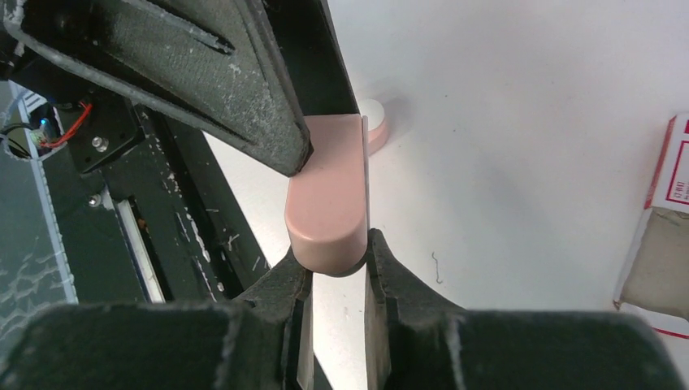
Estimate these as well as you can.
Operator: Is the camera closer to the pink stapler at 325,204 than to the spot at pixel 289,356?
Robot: no
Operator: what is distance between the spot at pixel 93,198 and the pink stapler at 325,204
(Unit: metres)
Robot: I'd say 0.317 m.
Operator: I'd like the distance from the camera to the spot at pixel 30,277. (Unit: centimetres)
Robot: The spot at pixel 30,277 sits about 30.6 cm away.
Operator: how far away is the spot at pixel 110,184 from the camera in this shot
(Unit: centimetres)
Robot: 31.8 cm or so.
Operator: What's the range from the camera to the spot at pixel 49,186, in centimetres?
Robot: Around 33.1 cm.
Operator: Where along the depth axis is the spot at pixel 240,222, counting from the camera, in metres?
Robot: I'd say 0.288 m.
